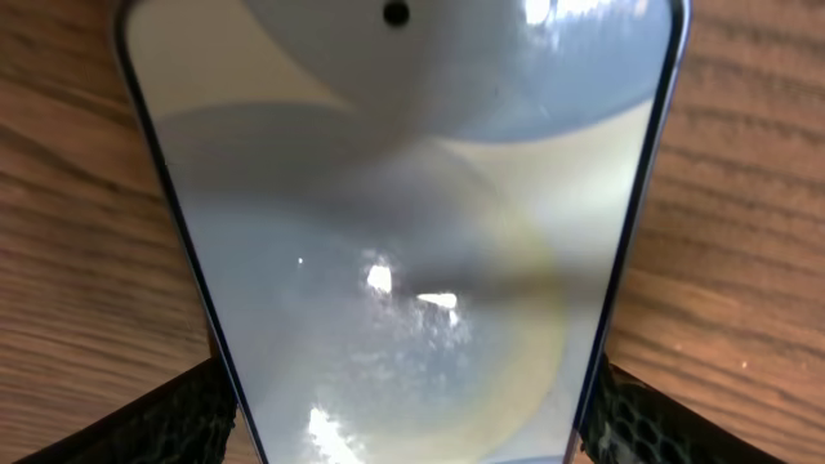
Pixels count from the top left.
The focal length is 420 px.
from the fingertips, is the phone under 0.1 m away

yes

